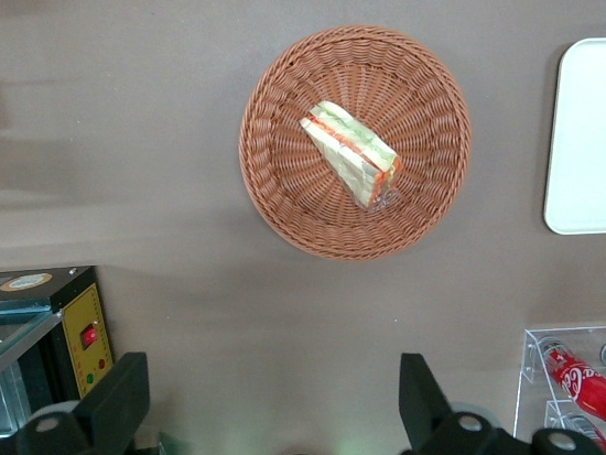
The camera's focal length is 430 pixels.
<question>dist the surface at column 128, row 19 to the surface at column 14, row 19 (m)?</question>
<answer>0.146 m.</answer>
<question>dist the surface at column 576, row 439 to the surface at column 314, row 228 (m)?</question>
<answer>0.500 m.</answer>
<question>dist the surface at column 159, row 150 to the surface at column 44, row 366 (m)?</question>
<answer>0.306 m.</answer>
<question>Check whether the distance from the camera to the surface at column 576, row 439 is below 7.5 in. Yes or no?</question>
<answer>Yes.</answer>
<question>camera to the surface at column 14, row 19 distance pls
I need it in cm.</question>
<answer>55.3 cm.</answer>
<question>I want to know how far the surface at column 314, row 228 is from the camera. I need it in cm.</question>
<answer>59.1 cm.</answer>
